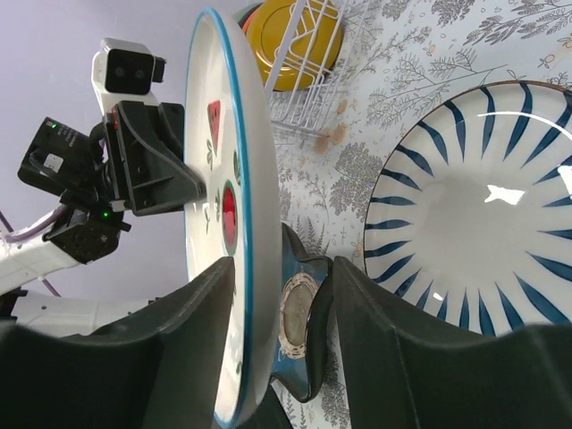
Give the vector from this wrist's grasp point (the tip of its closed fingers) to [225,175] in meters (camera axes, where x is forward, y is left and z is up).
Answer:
(0.056, 0.034, 0.044)

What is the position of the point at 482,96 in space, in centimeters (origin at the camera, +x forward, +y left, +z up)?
(25.9, -14.6, 9.0)

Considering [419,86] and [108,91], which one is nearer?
[108,91]

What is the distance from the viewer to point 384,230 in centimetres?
33.0

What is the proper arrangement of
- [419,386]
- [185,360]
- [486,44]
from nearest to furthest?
[419,386] < [185,360] < [486,44]

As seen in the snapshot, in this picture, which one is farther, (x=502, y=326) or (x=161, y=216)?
(x=161, y=216)

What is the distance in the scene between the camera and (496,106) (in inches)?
9.94

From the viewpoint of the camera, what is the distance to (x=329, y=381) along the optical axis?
372 mm

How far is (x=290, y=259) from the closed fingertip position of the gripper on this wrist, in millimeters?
316

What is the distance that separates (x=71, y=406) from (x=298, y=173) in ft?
1.662

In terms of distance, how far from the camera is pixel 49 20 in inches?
27.01

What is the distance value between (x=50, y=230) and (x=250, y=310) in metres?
0.394

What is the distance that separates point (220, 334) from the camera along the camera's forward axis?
4.59 inches

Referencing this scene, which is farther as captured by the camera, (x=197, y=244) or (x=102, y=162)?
(x=102, y=162)

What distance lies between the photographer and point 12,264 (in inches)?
16.31

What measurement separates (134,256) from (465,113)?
818 millimetres

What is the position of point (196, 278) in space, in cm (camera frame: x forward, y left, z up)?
(11.3, 2.9, -1.9)

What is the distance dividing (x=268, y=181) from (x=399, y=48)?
35.4 cm

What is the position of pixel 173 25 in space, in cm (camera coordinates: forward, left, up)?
(76.3, 24.7, 42.3)

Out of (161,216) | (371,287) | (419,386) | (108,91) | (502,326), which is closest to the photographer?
(419,386)

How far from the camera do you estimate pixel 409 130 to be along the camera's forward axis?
31.4 cm

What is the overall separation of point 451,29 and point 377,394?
1.156 ft

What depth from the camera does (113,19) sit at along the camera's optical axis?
0.722 m

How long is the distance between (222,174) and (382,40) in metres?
0.315

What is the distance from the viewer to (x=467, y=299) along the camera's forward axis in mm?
244

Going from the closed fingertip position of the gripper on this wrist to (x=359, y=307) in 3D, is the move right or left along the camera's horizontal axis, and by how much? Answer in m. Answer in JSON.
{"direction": "right", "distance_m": 0.021}

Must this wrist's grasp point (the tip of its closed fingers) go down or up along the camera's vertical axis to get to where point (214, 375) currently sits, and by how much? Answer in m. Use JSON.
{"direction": "down", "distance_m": 0.030}
